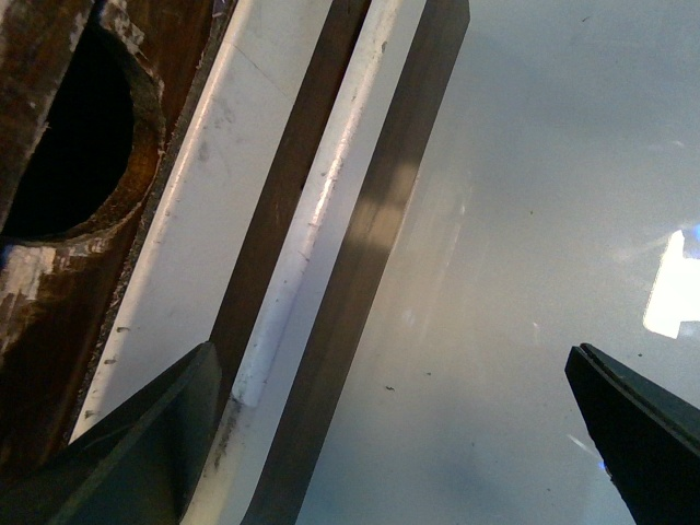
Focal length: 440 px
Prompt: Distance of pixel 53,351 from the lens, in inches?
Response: 3.2 in

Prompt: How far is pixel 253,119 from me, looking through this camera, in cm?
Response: 10.6 cm

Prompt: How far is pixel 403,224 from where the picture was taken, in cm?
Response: 27.0 cm

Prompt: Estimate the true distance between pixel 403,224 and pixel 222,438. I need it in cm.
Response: 20.2 cm

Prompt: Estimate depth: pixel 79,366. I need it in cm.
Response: 8.6 cm

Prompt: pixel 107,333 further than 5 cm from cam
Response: Yes

